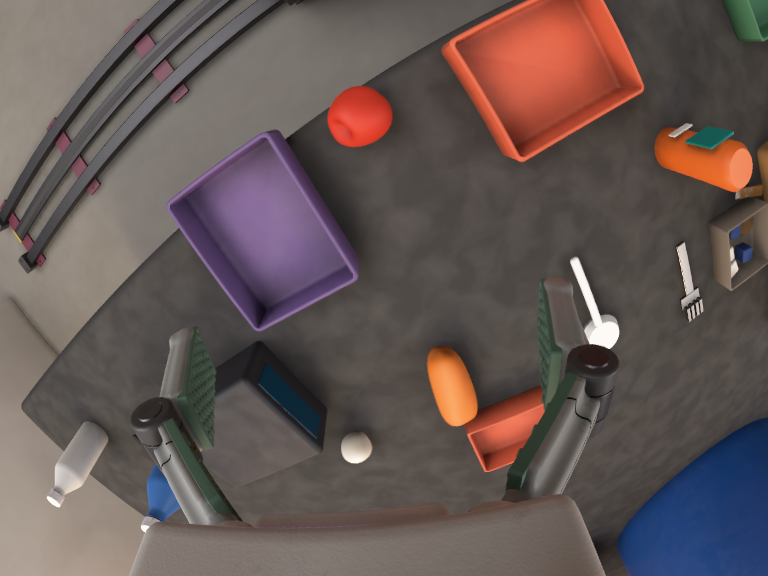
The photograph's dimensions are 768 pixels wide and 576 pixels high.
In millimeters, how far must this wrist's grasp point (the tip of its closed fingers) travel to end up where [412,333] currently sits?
355

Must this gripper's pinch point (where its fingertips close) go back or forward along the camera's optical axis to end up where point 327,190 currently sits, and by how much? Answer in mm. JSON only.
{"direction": "forward", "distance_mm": 267}

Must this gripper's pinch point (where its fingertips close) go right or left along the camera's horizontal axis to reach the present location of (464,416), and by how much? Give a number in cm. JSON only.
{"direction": "right", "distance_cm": 11.5}

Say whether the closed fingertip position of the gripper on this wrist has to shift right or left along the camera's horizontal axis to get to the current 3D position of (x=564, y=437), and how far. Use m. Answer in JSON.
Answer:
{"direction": "right", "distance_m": 0.050}

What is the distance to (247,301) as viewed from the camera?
1.467ft

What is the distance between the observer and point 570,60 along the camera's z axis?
35.8cm

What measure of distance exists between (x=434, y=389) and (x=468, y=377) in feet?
0.154

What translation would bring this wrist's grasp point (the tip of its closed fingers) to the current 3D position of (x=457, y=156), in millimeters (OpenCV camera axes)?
(86, -159, 255)

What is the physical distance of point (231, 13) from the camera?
2.859ft

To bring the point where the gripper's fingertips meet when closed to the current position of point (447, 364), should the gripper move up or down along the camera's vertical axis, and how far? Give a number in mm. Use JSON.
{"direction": "down", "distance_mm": 77}

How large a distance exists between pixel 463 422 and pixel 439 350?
117mm

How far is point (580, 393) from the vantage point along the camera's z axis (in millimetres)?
92

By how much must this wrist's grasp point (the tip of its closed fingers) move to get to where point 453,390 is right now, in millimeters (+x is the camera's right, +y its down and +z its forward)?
(94, 112, 327)

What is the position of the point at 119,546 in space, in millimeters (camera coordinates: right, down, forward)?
(-1056, 1032, 1108)

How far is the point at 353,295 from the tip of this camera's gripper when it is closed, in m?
0.325

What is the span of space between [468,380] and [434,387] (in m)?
0.045

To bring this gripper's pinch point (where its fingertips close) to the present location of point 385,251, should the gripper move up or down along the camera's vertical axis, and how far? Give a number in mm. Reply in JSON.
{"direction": "up", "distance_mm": 58}

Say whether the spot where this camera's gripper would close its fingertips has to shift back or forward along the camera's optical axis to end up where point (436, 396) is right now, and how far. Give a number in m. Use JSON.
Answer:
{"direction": "forward", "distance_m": 0.352}

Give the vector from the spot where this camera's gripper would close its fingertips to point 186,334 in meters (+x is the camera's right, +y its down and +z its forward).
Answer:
(-0.072, 0.002, -0.012)

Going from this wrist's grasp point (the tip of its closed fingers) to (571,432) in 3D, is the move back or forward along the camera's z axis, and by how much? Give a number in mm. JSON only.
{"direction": "back", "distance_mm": 70}
